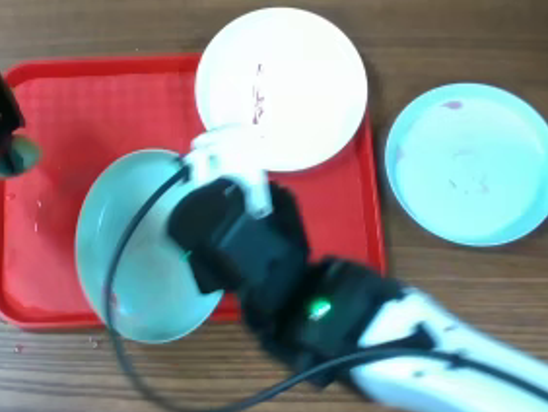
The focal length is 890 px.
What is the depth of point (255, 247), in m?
0.577
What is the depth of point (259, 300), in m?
0.585
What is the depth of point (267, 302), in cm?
58.9
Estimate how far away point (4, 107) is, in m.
0.754
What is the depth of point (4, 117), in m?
0.754
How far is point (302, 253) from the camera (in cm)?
59.8
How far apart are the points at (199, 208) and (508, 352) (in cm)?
21.9
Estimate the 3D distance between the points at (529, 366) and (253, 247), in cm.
18.3
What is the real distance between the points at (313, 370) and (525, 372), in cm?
13.1
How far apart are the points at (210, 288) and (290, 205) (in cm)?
9.5
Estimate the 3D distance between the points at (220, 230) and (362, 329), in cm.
10.8
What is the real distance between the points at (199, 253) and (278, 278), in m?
0.056
